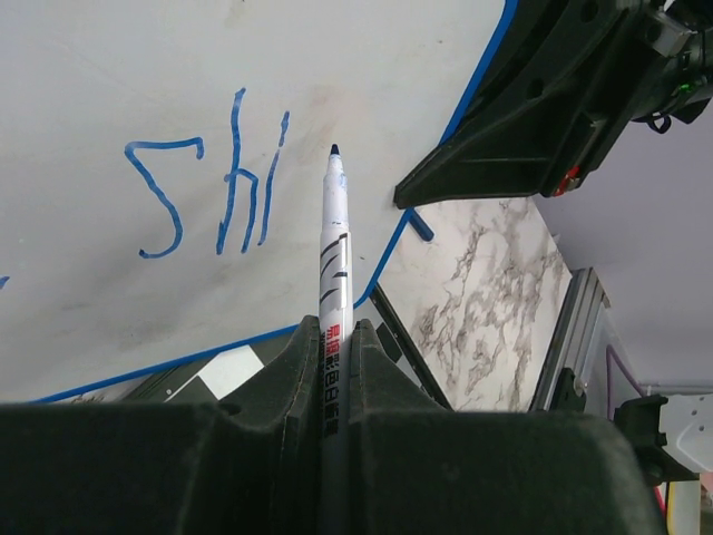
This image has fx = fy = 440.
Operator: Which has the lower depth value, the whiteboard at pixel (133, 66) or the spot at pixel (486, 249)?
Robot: The whiteboard at pixel (133, 66).
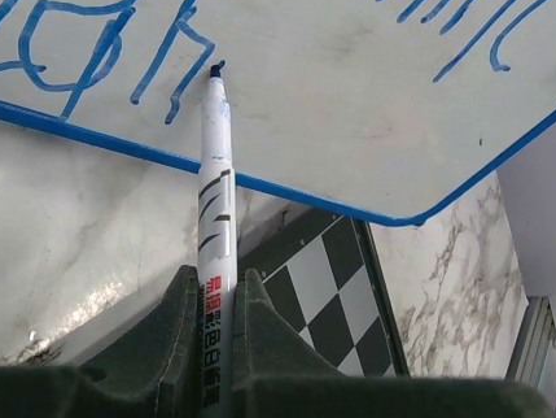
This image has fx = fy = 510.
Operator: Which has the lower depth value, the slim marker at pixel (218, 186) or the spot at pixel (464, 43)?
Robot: The slim marker at pixel (218, 186).
